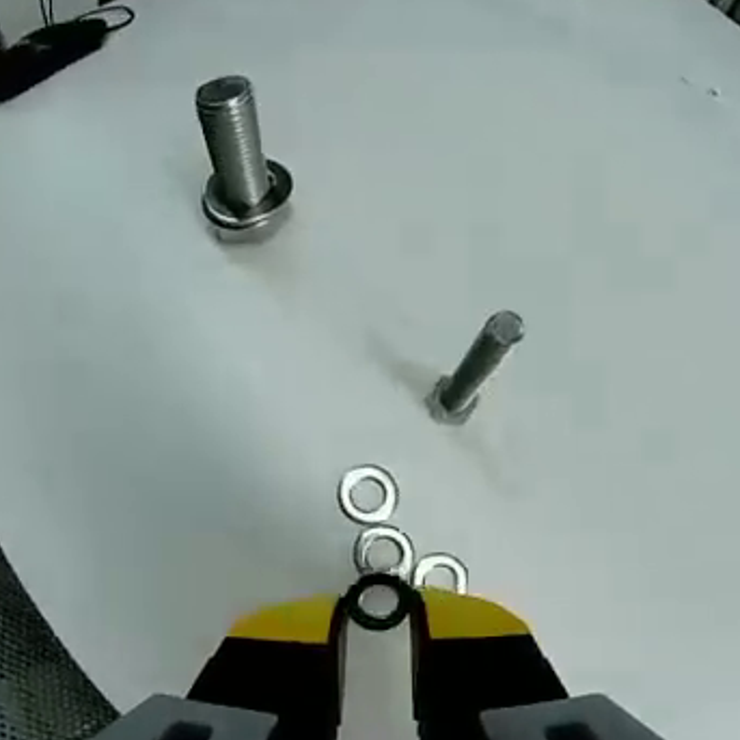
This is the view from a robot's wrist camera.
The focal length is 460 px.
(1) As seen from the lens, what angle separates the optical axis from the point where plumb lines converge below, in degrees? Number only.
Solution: 21
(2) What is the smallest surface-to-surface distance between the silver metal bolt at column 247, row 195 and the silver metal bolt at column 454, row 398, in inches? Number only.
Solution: 3.2
